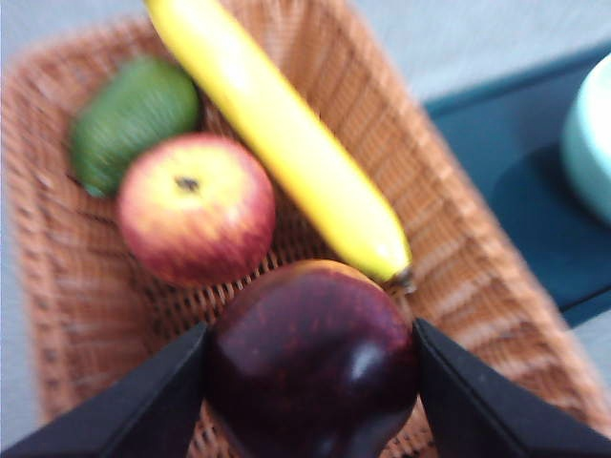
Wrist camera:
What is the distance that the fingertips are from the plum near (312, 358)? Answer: 0.8 inches.
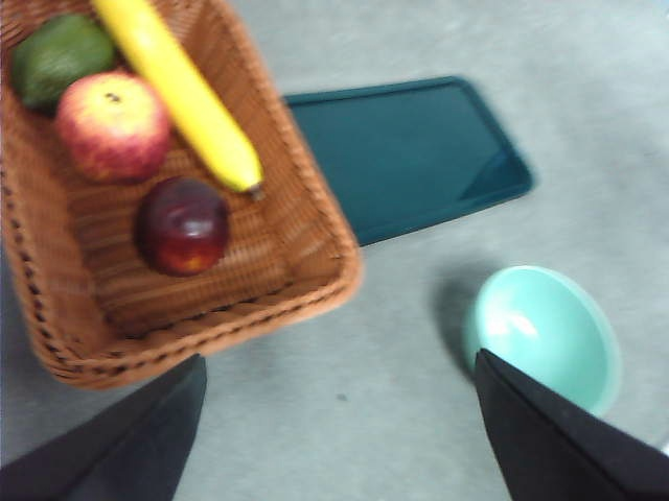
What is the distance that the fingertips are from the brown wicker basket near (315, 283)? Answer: 8.1 inches.
